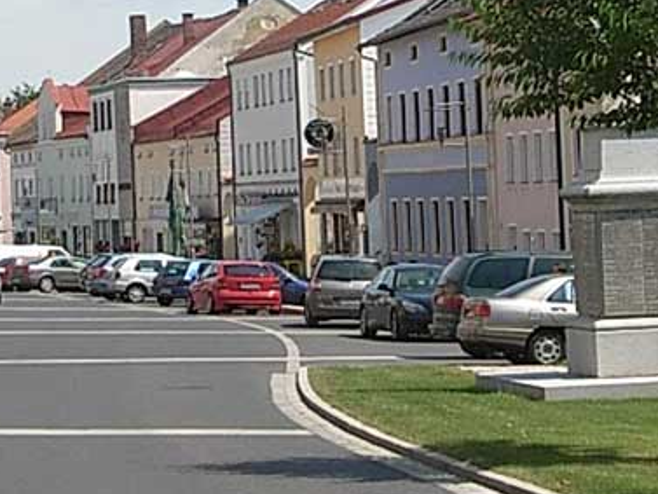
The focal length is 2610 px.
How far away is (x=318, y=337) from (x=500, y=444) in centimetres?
2751

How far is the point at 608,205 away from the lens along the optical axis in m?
26.0

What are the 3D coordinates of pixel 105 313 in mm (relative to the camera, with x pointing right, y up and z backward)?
(-5678, -1687, -66571)

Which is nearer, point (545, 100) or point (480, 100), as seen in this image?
point (545, 100)

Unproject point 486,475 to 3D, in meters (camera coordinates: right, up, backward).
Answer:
(1.09, -1.59, -18.08)

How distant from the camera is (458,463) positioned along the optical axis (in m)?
19.1

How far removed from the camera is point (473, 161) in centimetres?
7173

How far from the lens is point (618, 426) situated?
2212cm

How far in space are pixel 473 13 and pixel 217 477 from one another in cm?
390

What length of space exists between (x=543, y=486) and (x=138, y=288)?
206ft

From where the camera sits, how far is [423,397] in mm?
26965

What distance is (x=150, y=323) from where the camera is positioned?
57107 mm

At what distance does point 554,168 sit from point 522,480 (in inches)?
1836

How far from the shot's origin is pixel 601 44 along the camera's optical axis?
711 inches

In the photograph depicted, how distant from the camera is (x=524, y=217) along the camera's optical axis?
2631 inches

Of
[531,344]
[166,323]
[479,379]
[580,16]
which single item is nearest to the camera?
[580,16]

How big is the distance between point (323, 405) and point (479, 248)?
1845 inches

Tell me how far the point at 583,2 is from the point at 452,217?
56880mm

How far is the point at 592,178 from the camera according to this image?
2631 centimetres

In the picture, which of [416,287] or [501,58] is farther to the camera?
[416,287]

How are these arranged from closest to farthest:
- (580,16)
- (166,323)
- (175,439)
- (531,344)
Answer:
(580,16), (175,439), (531,344), (166,323)

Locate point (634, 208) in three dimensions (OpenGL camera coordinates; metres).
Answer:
(3.07, 0.39, -26.14)
